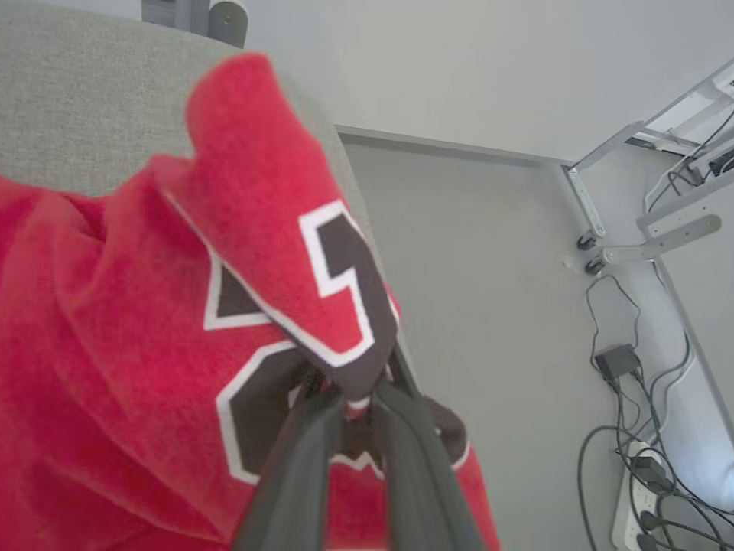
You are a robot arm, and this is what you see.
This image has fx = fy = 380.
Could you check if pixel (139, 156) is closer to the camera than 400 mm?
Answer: yes
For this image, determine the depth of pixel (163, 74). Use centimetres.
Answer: 27 cm from the camera.
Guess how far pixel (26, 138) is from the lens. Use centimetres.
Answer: Estimated at 20 cm.
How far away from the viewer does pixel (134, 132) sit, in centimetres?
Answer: The depth is 24 cm.
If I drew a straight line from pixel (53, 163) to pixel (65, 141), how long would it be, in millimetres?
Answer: My estimate is 18 mm.
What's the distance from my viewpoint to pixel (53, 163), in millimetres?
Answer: About 201 mm from the camera.
